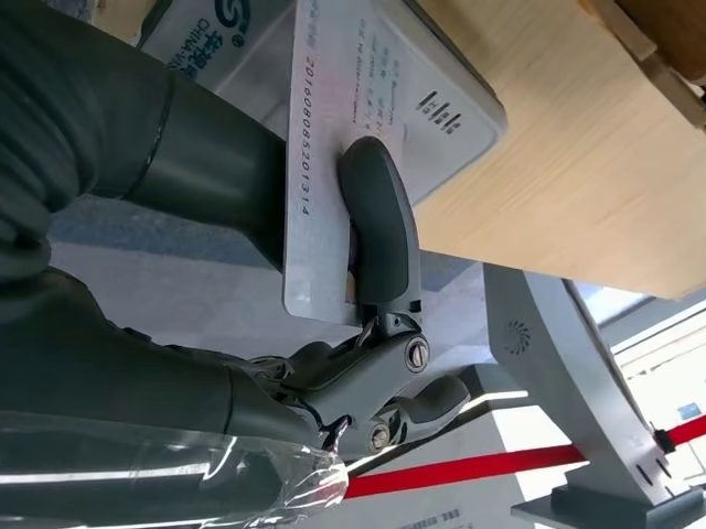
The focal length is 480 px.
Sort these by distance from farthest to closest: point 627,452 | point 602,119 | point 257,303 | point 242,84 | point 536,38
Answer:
point 257,303, point 627,452, point 602,119, point 536,38, point 242,84

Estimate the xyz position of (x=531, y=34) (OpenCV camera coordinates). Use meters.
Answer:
(0.070, -0.090, 0.183)

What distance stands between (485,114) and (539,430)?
3.117 m

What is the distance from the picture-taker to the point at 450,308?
7.098ft

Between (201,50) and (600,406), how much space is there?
1.225m

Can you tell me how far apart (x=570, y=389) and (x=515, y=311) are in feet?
0.788

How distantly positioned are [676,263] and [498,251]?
0.789 feet

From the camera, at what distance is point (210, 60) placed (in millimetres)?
138

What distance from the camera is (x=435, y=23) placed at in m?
0.161

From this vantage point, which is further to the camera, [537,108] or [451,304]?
[451,304]

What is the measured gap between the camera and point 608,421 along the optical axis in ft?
3.513

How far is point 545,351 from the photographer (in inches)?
45.40

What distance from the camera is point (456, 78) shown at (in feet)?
0.527

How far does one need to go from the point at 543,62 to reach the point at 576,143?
67 mm

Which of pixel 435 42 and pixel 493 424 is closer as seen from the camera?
pixel 435 42

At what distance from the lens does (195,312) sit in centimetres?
168.2

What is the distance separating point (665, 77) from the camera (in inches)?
4.01

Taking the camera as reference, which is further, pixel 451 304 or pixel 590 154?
pixel 451 304

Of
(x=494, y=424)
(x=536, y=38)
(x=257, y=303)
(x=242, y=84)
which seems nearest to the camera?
(x=242, y=84)

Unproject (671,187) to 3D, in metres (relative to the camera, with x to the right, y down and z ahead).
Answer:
(0.217, -0.052, 0.310)

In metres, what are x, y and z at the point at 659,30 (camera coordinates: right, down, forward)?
(0.072, -0.056, 0.108)

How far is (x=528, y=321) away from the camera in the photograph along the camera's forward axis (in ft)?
3.934

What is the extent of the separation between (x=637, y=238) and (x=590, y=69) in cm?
21.2
